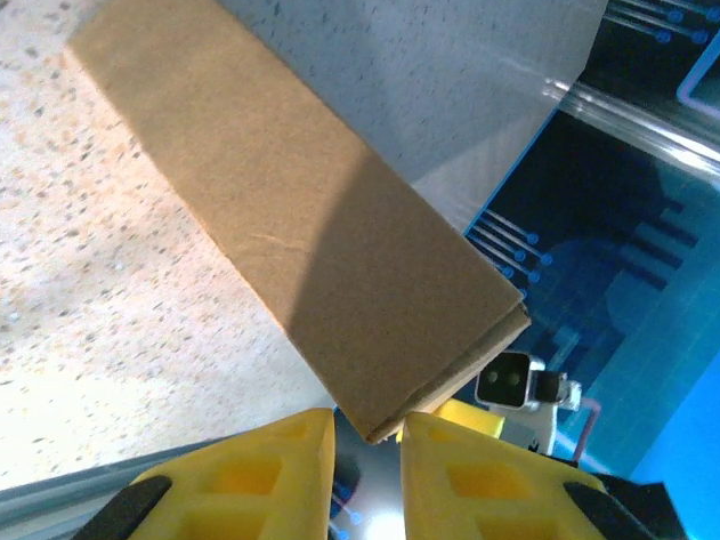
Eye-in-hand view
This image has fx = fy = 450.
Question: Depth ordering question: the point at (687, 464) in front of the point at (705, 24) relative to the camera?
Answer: no

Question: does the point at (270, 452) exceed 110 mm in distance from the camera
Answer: no

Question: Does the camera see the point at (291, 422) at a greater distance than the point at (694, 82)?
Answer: no

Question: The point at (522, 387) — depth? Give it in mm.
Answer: ~320 mm

